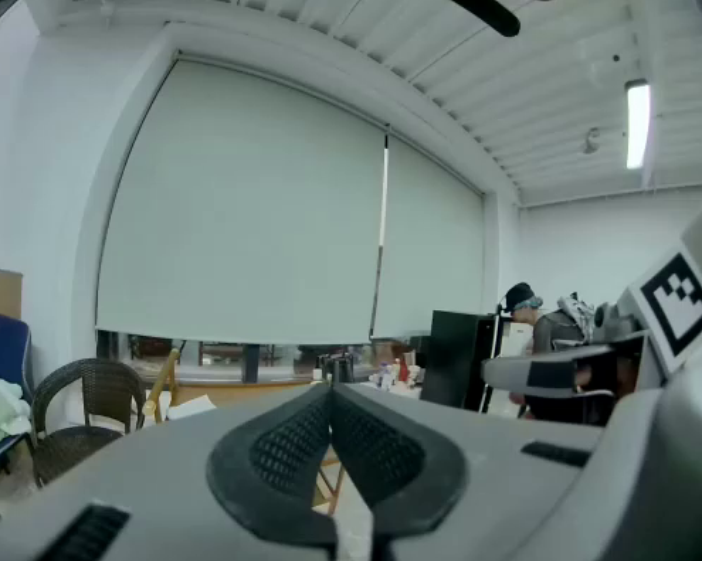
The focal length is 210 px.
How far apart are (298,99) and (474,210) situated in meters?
2.426

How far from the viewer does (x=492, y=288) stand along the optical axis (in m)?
2.575

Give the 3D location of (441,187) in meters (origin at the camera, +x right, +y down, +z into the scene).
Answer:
(0.996, -0.998, 2.163)

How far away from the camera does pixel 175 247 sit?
904mm

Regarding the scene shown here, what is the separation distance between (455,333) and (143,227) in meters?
2.054

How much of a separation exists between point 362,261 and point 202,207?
1.097 meters

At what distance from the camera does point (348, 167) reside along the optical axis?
4.914ft

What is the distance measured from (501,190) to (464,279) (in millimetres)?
1545

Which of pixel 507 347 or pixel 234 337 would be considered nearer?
pixel 234 337

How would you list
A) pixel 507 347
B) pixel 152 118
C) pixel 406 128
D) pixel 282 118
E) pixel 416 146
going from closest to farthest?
pixel 152 118
pixel 282 118
pixel 507 347
pixel 406 128
pixel 416 146

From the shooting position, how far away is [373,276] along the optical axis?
1.621m

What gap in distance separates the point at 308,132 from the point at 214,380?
5.999 feet

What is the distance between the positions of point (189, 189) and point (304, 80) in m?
1.189

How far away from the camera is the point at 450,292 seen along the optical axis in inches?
87.14

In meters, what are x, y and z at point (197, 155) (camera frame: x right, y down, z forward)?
(-0.858, -0.728, 0.940)

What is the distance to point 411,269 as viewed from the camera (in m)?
1.858

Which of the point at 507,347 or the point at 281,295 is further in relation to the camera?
the point at 507,347

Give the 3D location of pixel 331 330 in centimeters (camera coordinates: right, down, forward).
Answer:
(-13.1, 34.1, 142.0)

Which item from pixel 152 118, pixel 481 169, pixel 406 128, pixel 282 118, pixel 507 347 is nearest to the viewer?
pixel 152 118

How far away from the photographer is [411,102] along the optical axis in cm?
156.7

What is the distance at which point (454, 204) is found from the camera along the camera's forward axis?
229.9cm

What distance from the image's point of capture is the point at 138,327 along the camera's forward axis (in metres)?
0.791

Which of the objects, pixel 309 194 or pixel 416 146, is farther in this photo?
pixel 416 146
